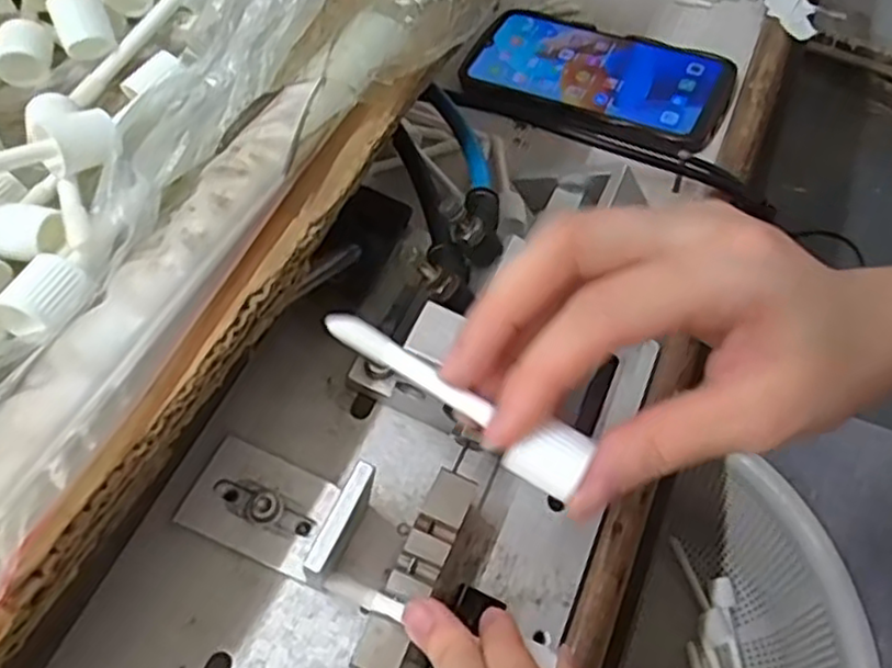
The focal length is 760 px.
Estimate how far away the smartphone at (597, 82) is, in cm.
48.9
